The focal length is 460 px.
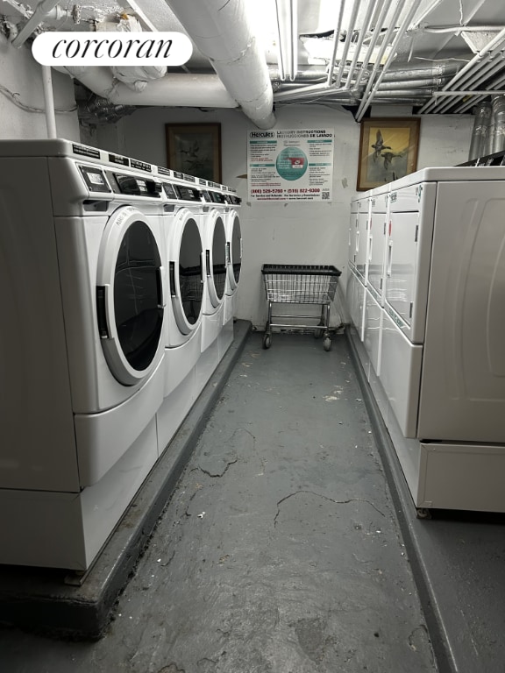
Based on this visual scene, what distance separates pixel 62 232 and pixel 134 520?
1.17 metres

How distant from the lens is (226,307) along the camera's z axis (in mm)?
3846

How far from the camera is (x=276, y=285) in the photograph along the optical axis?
514 centimetres

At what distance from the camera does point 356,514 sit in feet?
6.96

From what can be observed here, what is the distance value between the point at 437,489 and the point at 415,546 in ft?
0.87

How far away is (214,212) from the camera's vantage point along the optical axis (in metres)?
3.23

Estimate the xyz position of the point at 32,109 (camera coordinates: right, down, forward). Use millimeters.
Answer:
(-1556, -1606, 3244)

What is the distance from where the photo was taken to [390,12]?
3.07 metres

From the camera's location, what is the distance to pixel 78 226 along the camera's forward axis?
1350 mm

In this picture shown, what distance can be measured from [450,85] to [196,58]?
209cm

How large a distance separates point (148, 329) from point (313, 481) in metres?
1.19

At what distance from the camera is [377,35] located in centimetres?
255

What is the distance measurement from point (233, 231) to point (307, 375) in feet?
4.70

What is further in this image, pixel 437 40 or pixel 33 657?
pixel 437 40

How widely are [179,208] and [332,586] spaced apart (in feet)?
6.27

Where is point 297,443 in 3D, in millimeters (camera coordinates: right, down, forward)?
(275, 653, 2785)

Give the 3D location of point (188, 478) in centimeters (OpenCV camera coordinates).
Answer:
(-34, 75, 240)

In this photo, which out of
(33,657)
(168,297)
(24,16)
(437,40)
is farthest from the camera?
(437,40)

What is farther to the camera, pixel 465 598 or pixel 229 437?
pixel 229 437

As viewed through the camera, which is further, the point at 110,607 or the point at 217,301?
the point at 217,301

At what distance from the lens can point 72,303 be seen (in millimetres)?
1386

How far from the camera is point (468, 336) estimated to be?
1.78 metres

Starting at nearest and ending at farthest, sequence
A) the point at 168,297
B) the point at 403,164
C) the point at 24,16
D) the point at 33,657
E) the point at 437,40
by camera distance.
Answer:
the point at 33,657 < the point at 168,297 < the point at 24,16 < the point at 437,40 < the point at 403,164
